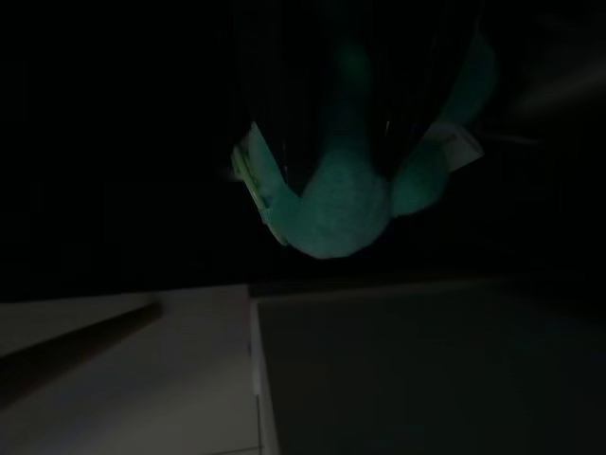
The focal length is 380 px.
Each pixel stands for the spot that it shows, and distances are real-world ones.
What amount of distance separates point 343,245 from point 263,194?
0.032m

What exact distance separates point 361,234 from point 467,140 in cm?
5.8

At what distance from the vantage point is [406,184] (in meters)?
0.101

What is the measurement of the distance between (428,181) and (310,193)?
4.0cm

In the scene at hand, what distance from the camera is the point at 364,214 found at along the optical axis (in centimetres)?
8.6

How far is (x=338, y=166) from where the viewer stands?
7.9 cm

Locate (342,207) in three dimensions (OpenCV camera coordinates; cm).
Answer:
(0.8, -0.6, 8.3)

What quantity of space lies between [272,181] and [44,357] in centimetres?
37.2

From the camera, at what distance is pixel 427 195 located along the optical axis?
0.370 ft

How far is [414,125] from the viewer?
0.074 meters

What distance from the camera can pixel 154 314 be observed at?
637 millimetres

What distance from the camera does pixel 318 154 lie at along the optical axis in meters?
0.081

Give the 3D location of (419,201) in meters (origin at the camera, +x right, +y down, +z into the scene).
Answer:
(0.034, -0.009, 0.110)

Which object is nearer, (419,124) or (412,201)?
(419,124)

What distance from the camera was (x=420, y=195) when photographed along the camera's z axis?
0.108 m

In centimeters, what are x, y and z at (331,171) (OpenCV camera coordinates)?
(0.6, -1.3, 8.1)

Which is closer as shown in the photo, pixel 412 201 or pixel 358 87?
pixel 358 87

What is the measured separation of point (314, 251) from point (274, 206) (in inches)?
0.71

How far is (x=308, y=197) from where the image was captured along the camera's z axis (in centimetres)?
8.6

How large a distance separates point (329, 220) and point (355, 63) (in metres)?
0.034
